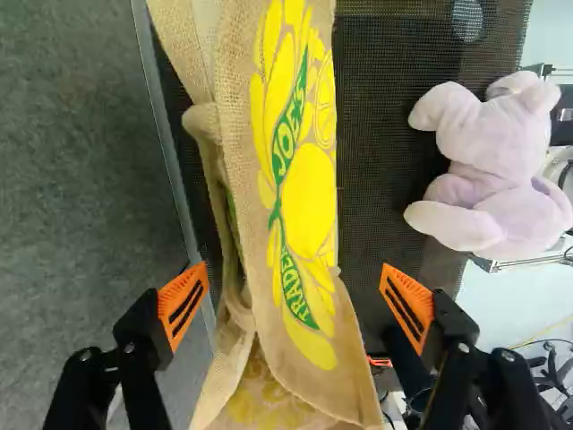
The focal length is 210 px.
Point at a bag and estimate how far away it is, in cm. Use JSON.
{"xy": [289, 369], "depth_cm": 18.2}
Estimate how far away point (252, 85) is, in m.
0.13
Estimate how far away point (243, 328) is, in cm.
17.3
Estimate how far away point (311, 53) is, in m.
0.23
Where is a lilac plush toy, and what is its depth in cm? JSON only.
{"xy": [496, 210], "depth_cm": 30.4}
